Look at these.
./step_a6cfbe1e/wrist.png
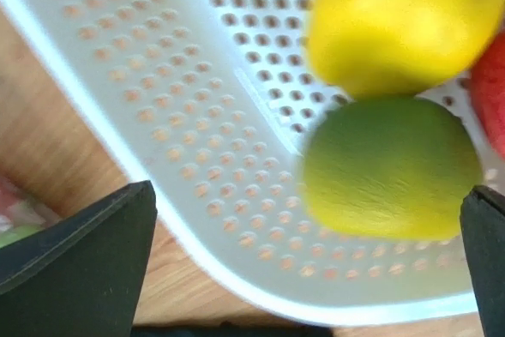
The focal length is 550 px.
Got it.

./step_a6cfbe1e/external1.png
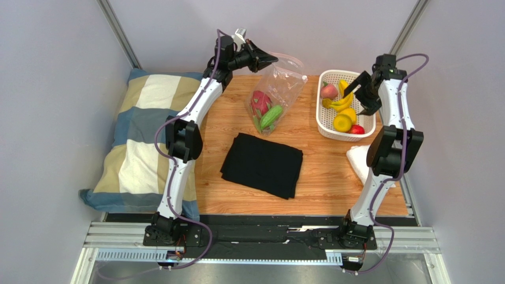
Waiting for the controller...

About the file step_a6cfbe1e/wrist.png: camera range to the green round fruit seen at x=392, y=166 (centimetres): 21
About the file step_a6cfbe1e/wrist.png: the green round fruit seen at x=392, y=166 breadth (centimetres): 7
